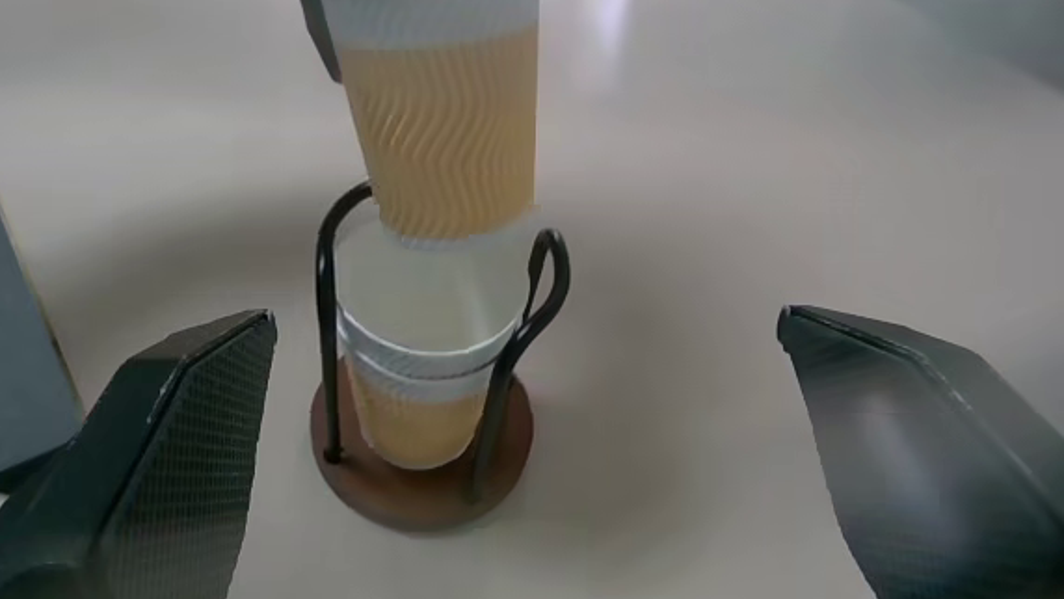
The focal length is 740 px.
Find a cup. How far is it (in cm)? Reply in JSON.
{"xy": [438, 39], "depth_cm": 19.0}
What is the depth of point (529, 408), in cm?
34.8
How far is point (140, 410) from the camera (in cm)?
6.9
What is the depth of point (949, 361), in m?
0.075
